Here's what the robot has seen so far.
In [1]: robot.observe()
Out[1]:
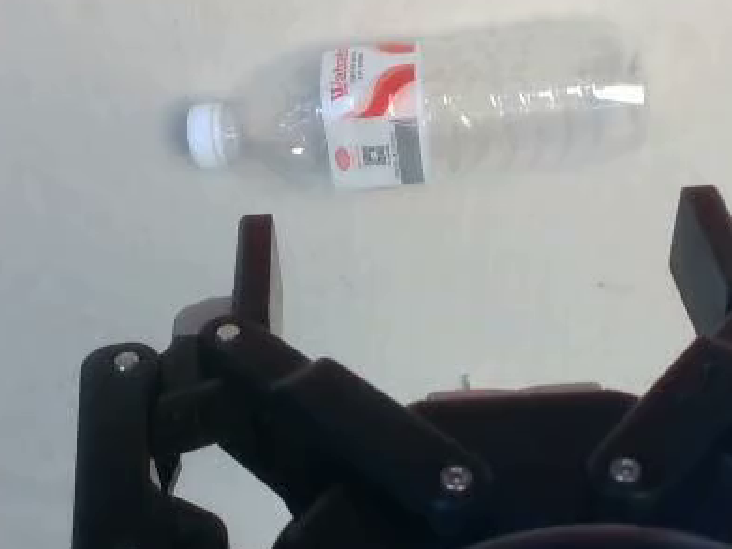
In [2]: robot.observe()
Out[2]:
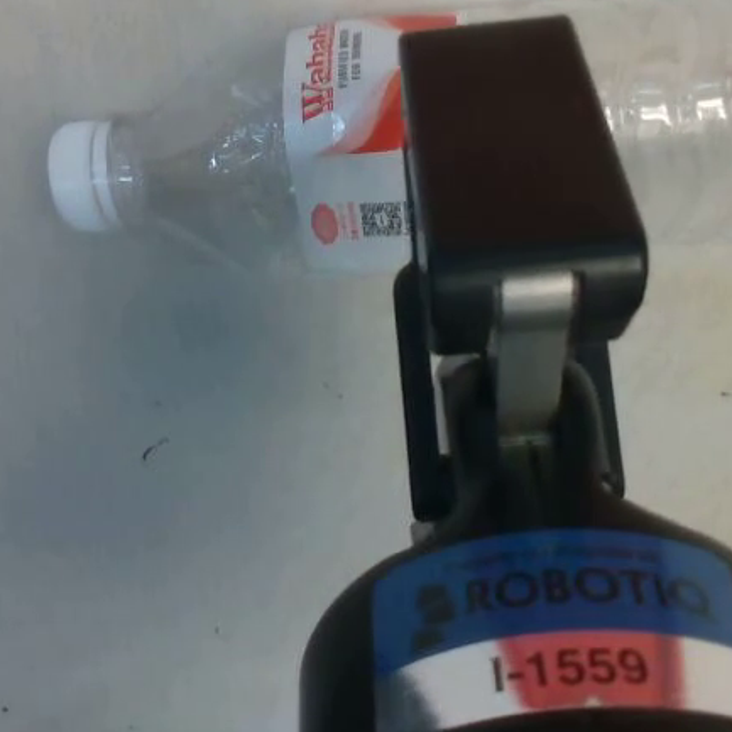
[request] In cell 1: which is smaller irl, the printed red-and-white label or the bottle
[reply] the printed red-and-white label
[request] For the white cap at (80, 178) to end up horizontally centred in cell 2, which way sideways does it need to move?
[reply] right
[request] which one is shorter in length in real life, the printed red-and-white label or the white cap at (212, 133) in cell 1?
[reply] the white cap
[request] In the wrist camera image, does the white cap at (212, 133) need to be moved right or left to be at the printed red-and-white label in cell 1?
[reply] right
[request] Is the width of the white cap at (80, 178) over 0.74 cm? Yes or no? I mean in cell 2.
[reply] yes
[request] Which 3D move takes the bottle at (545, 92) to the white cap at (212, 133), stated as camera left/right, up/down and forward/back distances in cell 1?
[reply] left by 16.1 cm, then down by 1.2 cm, then forward by 3.4 cm
